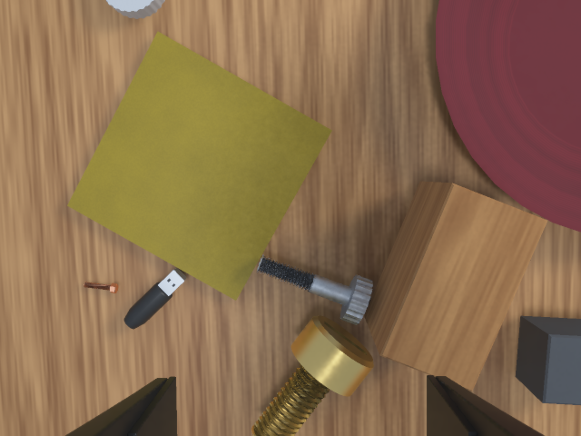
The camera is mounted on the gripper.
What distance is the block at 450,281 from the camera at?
20.6 cm
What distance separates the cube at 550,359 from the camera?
23.5 cm
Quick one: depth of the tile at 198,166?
26.0 cm
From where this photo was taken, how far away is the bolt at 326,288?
25.2 cm
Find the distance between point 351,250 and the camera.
26.7 cm
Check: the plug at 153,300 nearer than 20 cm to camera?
no
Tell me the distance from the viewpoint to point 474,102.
24.2 cm
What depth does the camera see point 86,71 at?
26.4 cm
